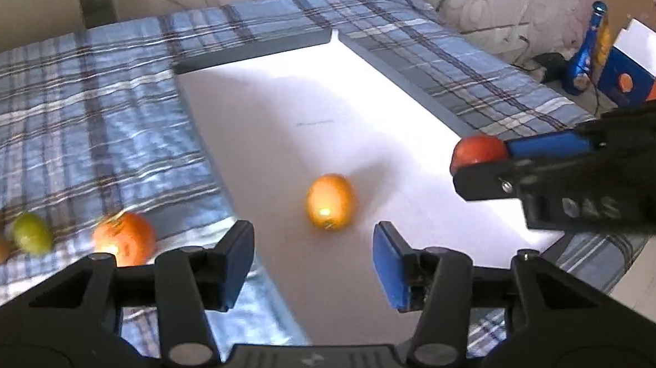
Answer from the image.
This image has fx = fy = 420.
What's the depth to the orange-yellow fruit in millimetres?
Answer: 248 mm
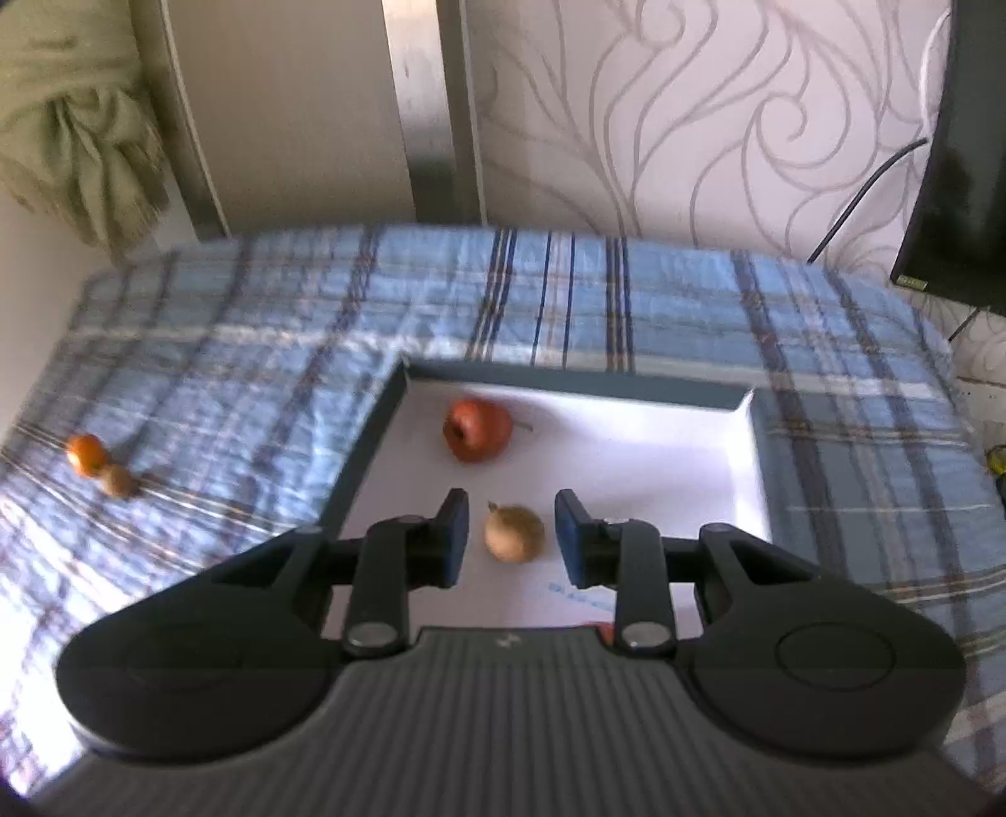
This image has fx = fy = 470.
What's the depth to the tan fruit in millimetres?
Answer: 179 mm
